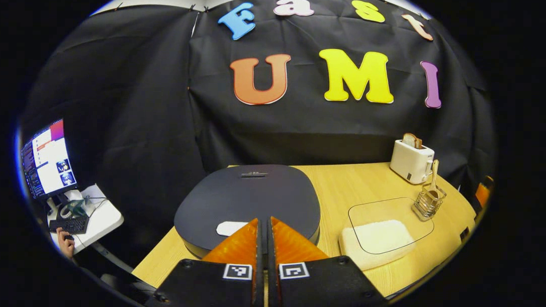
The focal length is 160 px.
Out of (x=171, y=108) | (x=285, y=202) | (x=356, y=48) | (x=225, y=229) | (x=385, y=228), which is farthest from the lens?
(x=171, y=108)

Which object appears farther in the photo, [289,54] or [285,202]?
[289,54]

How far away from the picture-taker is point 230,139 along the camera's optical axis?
81.5cm

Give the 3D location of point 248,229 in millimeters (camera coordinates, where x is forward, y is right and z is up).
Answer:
(125, -21, -76)

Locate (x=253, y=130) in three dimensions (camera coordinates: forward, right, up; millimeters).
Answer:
(756, -93, 124)

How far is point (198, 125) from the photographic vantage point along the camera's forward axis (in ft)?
2.69

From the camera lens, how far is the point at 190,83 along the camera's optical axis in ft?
2.43

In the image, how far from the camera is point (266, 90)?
695 mm

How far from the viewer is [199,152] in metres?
0.87

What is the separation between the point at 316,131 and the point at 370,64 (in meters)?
0.47

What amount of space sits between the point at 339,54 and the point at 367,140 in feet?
1.59

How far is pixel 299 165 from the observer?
0.80m

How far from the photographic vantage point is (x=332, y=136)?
703 millimetres

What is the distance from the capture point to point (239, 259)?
76mm

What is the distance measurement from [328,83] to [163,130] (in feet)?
2.79

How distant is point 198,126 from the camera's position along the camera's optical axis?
2.693ft

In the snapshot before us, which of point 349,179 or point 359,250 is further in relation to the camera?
point 349,179

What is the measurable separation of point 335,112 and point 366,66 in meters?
0.31

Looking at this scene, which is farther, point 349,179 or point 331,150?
point 331,150

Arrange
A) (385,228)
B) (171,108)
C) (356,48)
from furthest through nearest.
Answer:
(171,108) → (356,48) → (385,228)

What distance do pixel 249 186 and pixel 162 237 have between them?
0.91m

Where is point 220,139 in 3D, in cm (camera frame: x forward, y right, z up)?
(83.5, -28.7, 8.4)

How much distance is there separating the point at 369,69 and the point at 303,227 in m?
0.76
